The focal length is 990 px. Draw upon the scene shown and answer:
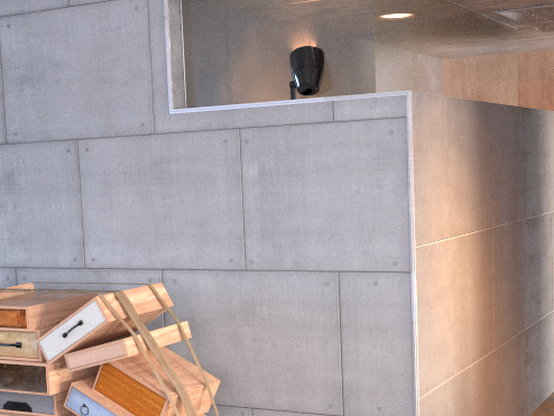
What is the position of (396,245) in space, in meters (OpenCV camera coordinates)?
(0.54, 0.17, 4.53)

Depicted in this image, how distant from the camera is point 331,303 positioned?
4.69m

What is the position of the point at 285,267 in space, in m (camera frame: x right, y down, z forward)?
(0.04, 0.29, 4.80)

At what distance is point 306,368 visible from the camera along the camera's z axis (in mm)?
4771

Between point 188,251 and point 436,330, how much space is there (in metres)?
1.30

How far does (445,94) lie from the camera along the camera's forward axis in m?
5.56

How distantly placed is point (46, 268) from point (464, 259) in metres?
2.28

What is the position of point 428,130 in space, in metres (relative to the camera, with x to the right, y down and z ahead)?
(0.71, -0.36, 4.70)

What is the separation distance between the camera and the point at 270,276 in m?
4.84

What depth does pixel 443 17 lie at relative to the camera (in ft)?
18.2

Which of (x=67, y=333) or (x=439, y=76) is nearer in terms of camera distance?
(x=67, y=333)

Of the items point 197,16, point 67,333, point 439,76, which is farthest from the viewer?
point 439,76

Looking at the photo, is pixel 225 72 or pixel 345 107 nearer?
pixel 345 107

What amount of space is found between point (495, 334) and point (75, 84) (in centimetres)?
273

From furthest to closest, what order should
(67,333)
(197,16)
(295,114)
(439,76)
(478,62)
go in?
(478,62) → (439,76) → (197,16) → (295,114) → (67,333)

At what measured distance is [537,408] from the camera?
6.57 metres

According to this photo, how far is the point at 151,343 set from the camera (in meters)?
4.43

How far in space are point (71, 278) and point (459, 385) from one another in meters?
2.16

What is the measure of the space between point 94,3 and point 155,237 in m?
1.26

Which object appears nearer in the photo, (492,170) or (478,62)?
(492,170)

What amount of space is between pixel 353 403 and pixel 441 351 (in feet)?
1.71

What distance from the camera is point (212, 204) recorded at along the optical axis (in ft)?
16.3

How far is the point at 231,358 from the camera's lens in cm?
496
